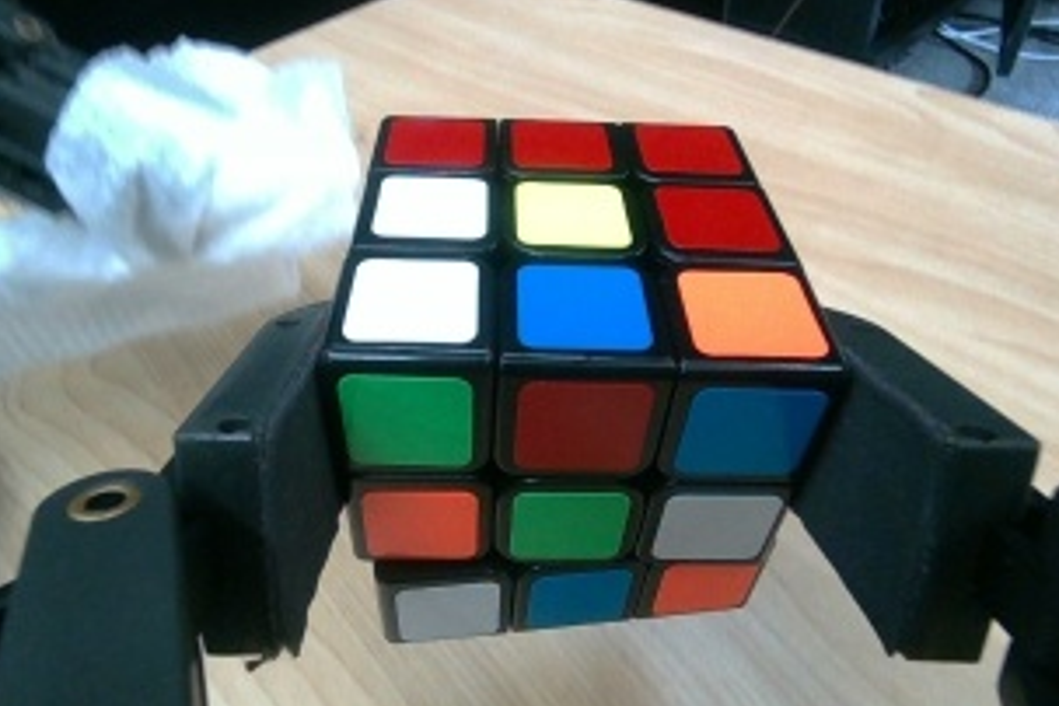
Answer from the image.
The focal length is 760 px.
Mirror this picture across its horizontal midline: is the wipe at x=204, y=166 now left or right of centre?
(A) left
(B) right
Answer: A
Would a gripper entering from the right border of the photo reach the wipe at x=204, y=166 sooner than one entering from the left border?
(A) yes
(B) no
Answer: B
